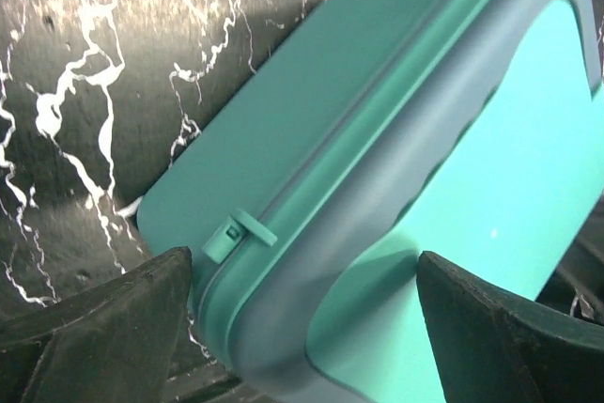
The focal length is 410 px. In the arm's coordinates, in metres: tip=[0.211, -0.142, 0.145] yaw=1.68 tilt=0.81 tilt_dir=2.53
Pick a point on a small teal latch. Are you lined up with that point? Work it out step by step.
Small teal latch: at (241, 224)
Going straight down, the gripper lands at: (301, 256)
Gap right in the picture ≈ -0.022 m
Gap up in the picture ≈ 0.016 m
Picture right, in the arm's axes = (cos(yaw), sin(yaw)) = (cos(1.68), sin(1.68)) = (-0.109, 0.994)
Picture up, in the arm's axes = (-sin(yaw), cos(yaw)) = (-0.994, -0.109)
Move = gap right * picture right + gap up * picture up = -0.022 * (-0.109, 0.994) + 0.016 * (-0.994, -0.109) = (-0.014, -0.024) m
New position = tip + move = (0.211, -0.142) + (-0.014, -0.024) = (0.197, -0.166) m
Length of the move = sqrt((-0.014)^2 + (-0.024)^2) = 0.028 m
Lined up (within 0.02 m)? 0.028 >= 0.02, so no
